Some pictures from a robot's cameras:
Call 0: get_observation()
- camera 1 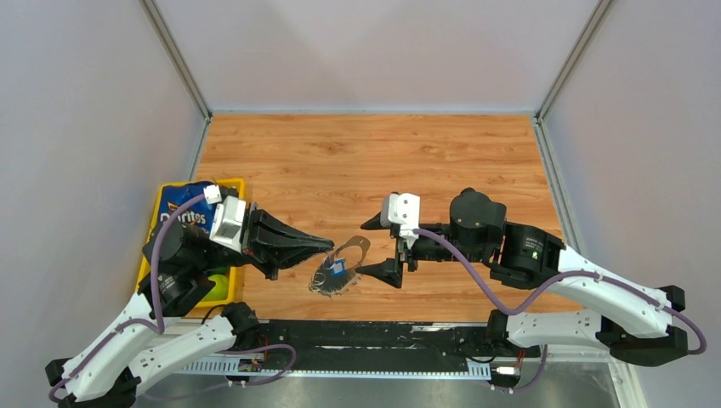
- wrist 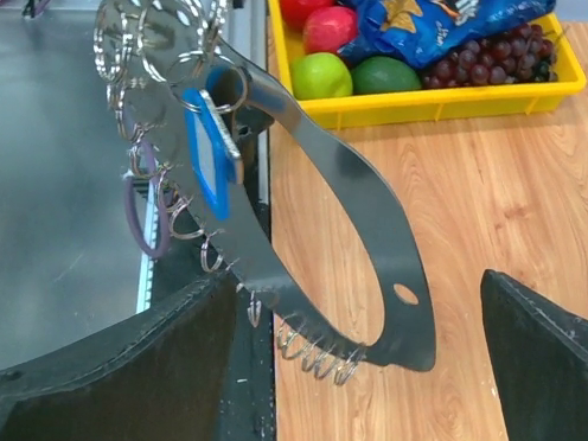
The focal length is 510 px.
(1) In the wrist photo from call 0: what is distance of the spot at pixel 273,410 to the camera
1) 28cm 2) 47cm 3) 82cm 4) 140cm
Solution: 2) 47cm
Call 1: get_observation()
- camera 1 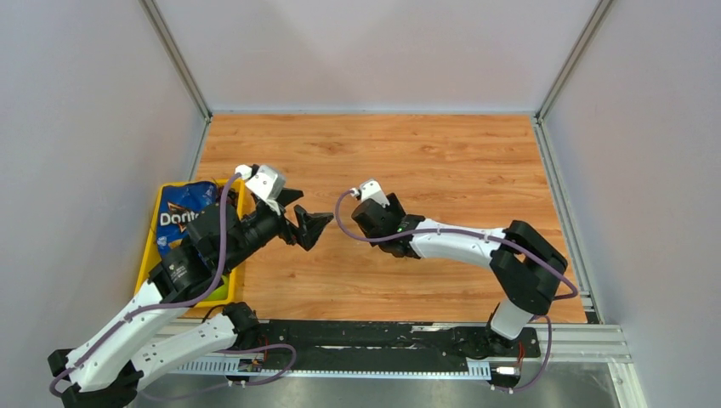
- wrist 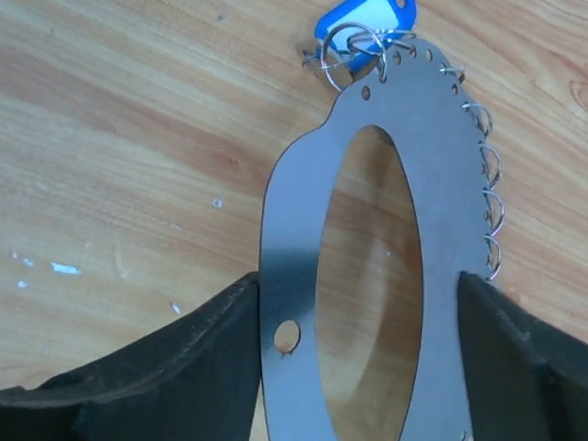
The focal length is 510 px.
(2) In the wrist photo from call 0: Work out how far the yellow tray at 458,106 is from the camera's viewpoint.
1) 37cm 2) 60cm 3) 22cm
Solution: 2) 60cm
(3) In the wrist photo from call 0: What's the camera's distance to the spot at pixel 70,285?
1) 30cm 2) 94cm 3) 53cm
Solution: 3) 53cm
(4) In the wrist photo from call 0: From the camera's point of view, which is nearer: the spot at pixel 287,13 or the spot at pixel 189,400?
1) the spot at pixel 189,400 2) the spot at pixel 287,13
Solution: 1) the spot at pixel 189,400
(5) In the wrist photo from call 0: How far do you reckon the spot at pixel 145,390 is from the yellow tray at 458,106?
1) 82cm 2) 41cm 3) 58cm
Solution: 3) 58cm
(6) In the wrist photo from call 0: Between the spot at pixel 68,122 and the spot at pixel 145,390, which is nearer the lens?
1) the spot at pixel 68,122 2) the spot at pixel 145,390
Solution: 2) the spot at pixel 145,390
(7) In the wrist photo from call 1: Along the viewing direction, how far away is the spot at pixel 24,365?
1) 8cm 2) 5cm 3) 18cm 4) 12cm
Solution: 3) 18cm
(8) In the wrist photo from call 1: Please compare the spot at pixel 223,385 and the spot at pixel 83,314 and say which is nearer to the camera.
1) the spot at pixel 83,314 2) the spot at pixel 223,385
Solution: 2) the spot at pixel 223,385
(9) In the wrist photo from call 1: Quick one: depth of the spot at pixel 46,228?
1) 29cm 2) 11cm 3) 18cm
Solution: 3) 18cm
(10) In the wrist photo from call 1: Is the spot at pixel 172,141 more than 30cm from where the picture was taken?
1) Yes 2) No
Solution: 2) No
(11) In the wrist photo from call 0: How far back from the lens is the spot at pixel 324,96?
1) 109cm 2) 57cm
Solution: 2) 57cm
